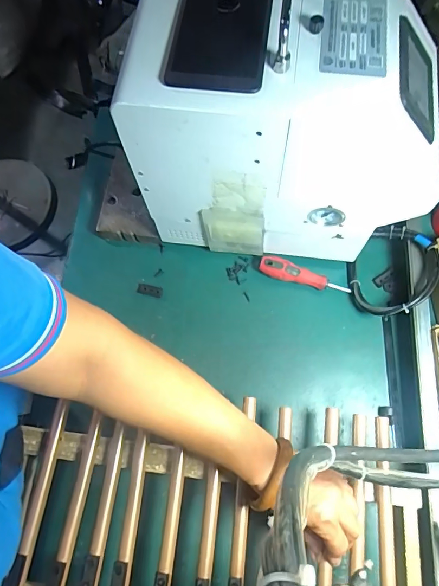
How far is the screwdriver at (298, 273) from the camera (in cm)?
58.2
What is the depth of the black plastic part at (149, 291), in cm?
59.7
